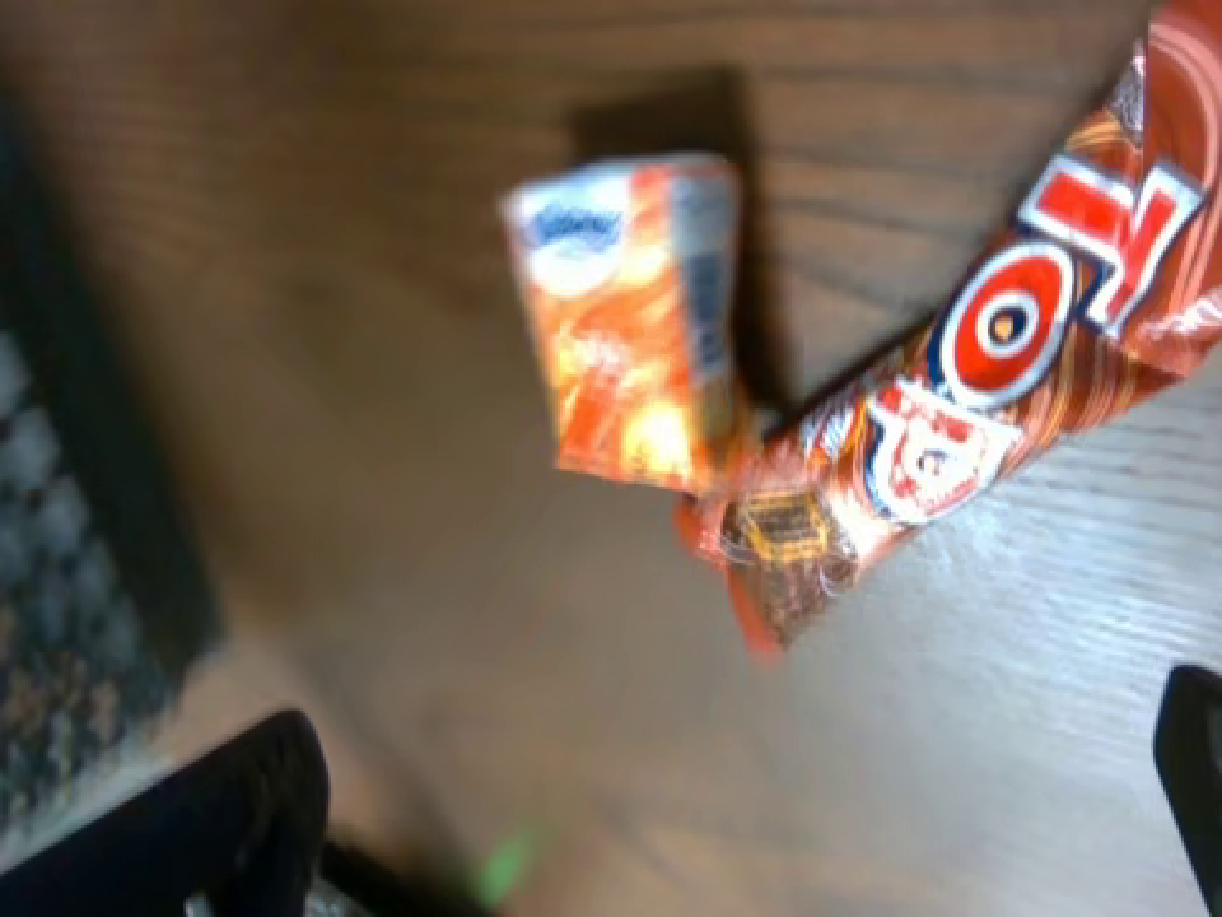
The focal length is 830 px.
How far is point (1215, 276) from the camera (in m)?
0.130
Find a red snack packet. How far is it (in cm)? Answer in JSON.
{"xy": [1177, 230], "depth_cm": 13.2}
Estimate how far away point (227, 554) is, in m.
0.442
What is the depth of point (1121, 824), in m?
0.212
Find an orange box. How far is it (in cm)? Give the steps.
Location: (625, 227)
Opposite edges: (620, 162), (627, 481)
Apparent size = sqrt((627 - 620)**2 + (481 - 162)**2) = 319 px
Actual size ~ 7.4 cm
Depth = focal length * actual size / apparent size = 830 * 7.4 / 319 = 19.3 cm
